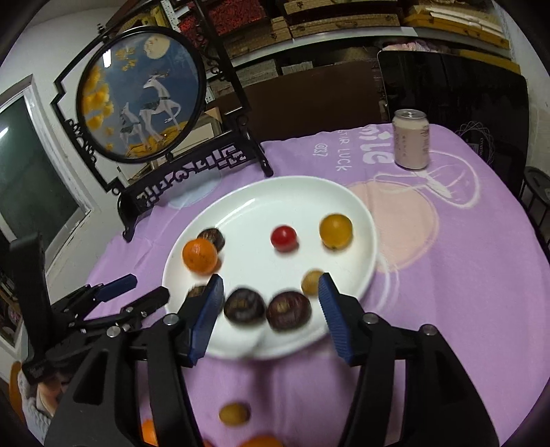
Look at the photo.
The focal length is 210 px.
After the wrist spins the camera 360 degrees about its viewing axis, where does the round deer painting appear, right or left?
Answer: left
After a horizontal flip of the picture, would the orange mandarin @ (200, 255) sit further to the left or right than the red tomato @ (284, 237)?
Answer: right
Suppose a robot must pull the round deer painting, not push it, so it lines up with the image centre. Which side of the round deer painting should the gripper hold, right or left?
Answer: right
Reading the picture downward from its upper edge, which comes last, the round deer painting or the yellow fruit @ (335, 231)?
Answer: the yellow fruit
